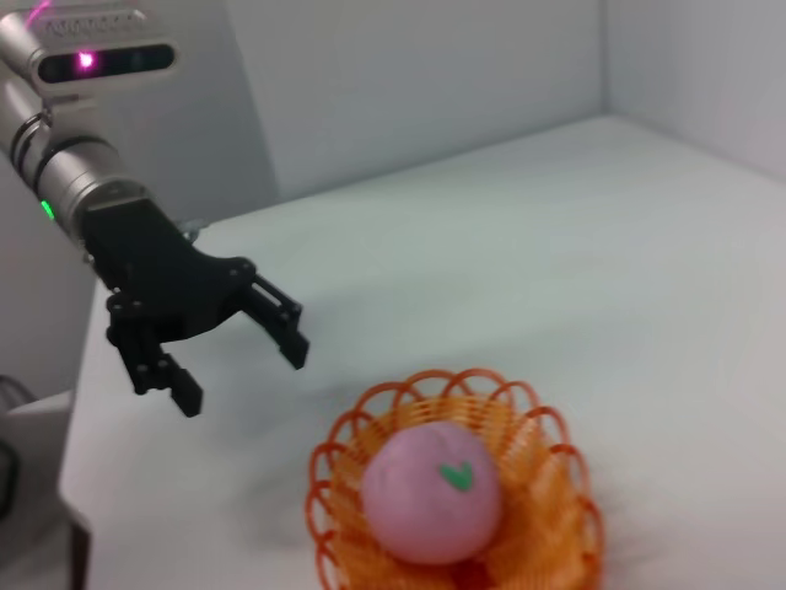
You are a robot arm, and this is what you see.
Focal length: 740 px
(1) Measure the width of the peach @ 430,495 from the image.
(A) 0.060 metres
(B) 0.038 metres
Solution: A
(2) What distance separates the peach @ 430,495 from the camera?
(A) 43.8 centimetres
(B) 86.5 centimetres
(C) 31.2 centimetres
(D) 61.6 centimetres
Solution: C
